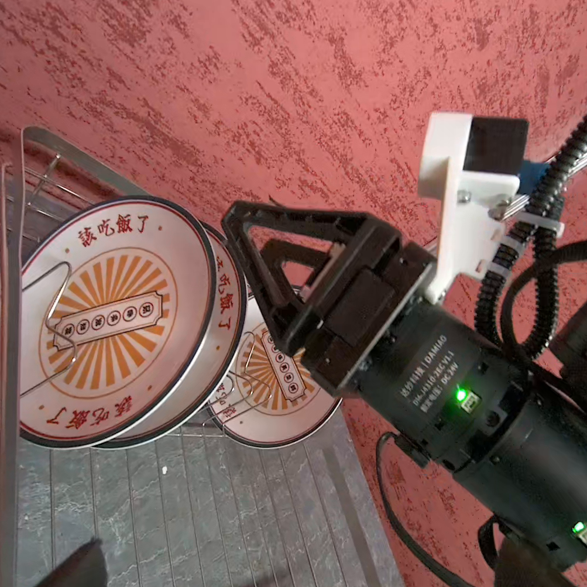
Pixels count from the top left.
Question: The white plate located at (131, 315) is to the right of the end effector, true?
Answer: no

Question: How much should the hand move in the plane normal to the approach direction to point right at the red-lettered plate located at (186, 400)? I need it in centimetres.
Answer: left: 7.7 centimetres / down: 6.8 centimetres

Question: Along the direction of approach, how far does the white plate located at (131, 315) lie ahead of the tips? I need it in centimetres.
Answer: 19.4 centimetres

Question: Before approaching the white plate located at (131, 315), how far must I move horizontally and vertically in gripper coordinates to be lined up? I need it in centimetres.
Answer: left: 11.9 centimetres / down: 2.6 centimetres

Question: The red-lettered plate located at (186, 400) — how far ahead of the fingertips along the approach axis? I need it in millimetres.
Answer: 156 millimetres

